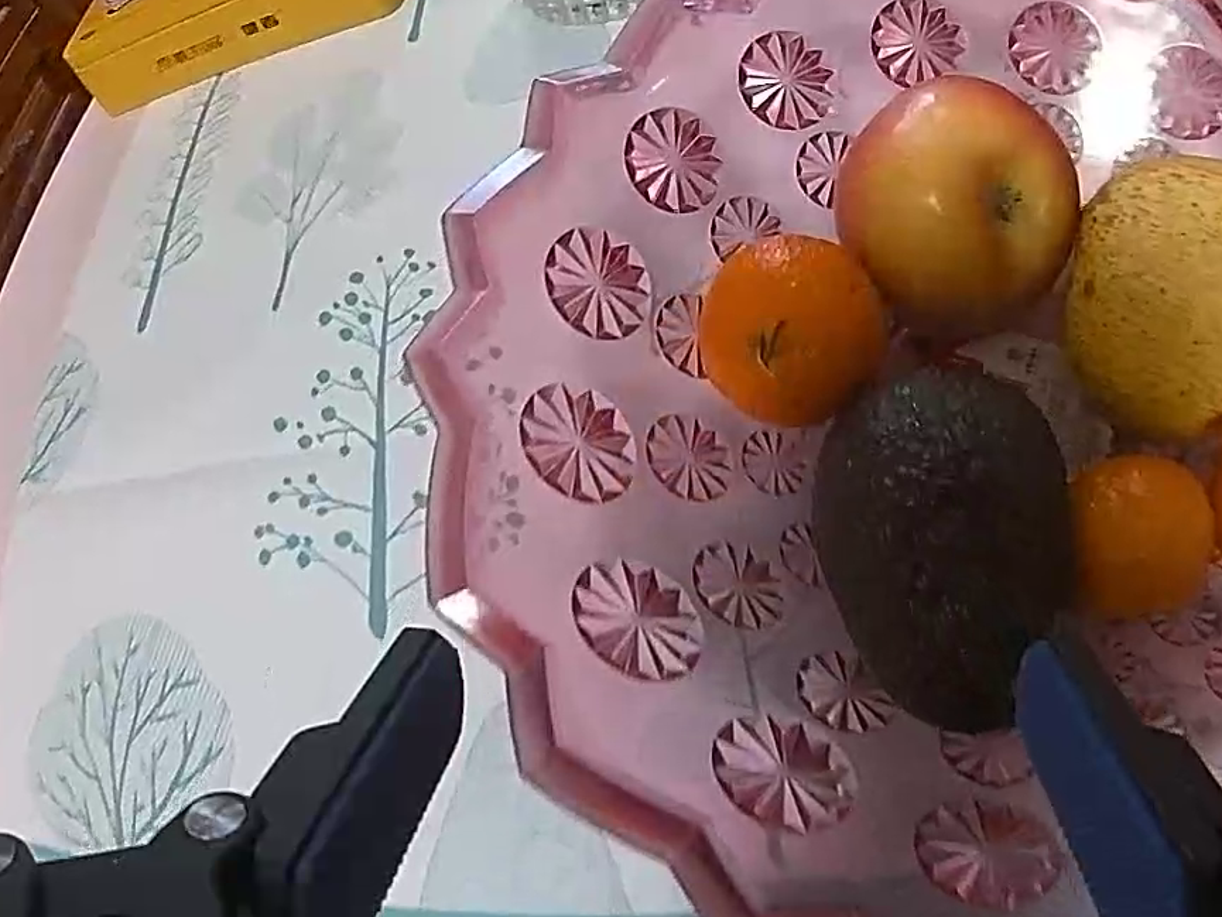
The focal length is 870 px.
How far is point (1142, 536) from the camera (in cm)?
17.3
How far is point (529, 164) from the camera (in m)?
0.204
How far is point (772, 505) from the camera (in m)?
0.214
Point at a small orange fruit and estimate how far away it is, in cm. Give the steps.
Position in the image: (793, 335)
Edge pixels: (722, 394), (858, 259)
Apparent size = √((858 − 722)² + (394 − 259)²) = 192 px
Physical size ≈ 4.5 cm
Distance from the camera = focal length × physical size / apparent size = 870 × 4.5 / 192 = 20.4 cm
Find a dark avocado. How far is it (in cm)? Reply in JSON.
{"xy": [942, 520], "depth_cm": 16.1}
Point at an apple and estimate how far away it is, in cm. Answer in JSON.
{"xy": [958, 195], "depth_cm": 19.2}
